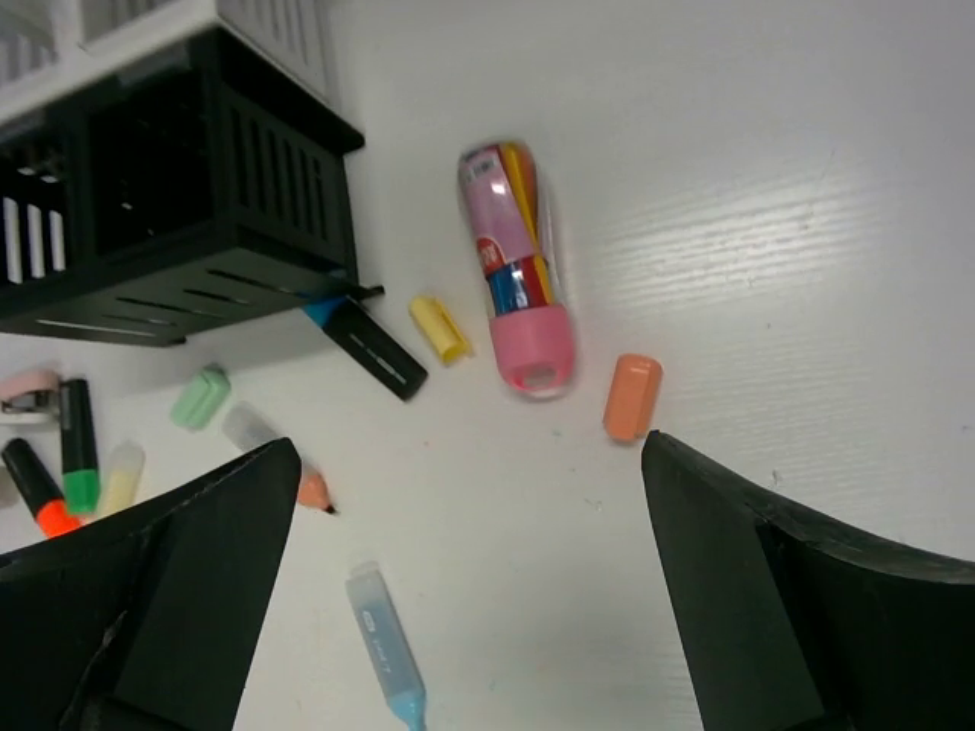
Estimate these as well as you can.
The photo shows the green cap at pixel (83,488), relative to the orange cap at pixel (637,376), on the left.
Along the image's vertical axis, the green cap at pixel (83,488) is displaced from the orange cap at pixel (637,376) in this direction: down.
